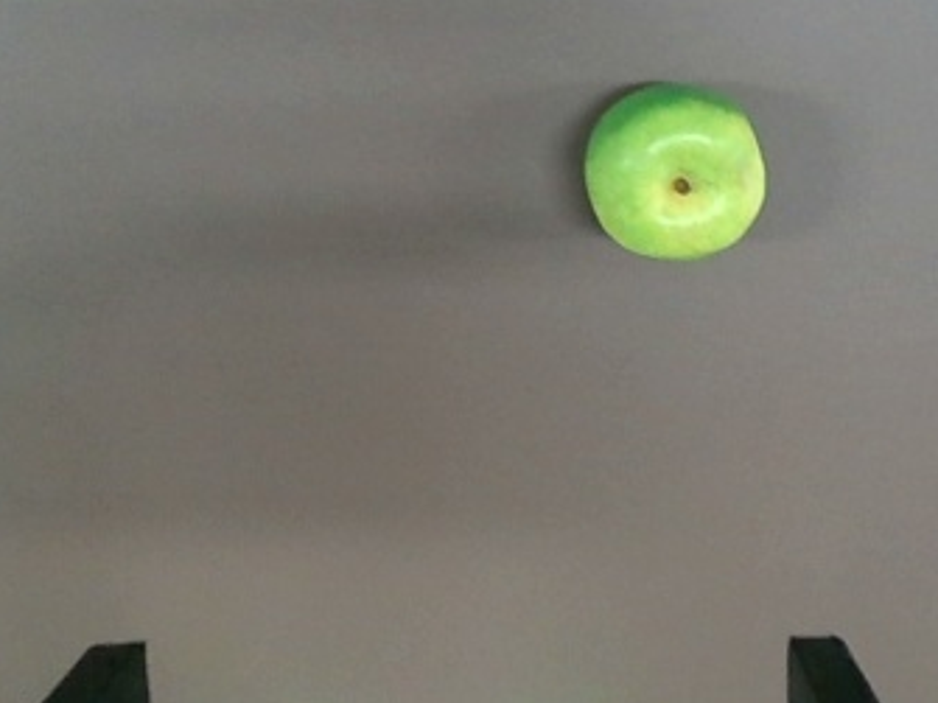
The apple @ 676,175: left or right of the hand? -> right
After a 50 cm push forward along its pointing axis, is the end effector still shy of the apple @ 676,175? Return a boolean. -> False
What is the vertical displacement of the apple @ 676,175 from the gripper axis in the end effector's frame? Answer in cm. Digits only. Positive means up. -> 6.3
